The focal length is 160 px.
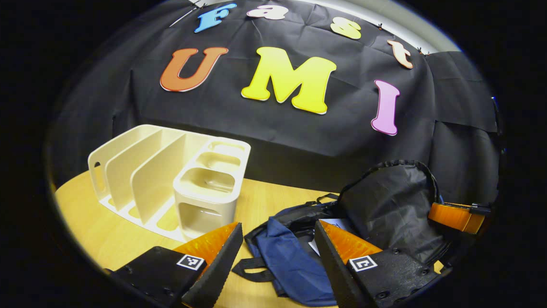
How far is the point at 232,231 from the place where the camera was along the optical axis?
114 mm

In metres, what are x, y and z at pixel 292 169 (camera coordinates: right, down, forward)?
(0.076, 0.071, 0.605)

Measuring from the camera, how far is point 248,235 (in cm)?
24.4

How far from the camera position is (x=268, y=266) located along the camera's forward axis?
0.174 m

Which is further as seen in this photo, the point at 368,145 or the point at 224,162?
the point at 368,145

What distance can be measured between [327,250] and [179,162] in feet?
1.300

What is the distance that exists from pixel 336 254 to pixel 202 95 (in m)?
0.664

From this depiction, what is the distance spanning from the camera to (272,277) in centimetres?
15.7

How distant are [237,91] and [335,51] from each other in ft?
1.668

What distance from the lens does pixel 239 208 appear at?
1.190 feet

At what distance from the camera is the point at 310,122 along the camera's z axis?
572 mm

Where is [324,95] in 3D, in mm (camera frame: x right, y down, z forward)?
(202, -271, 550)

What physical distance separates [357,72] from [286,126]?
0.454 m

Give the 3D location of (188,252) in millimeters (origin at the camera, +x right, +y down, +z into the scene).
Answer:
(-60, 74, 70)

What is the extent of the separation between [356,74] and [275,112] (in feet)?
1.403

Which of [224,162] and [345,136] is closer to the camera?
[224,162]

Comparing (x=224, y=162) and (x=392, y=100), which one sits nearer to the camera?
(x=224, y=162)

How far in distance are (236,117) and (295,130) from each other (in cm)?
23.4

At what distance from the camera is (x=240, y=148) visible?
1.176 ft

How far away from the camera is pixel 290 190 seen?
0.549 metres

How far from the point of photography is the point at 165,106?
51.3 centimetres
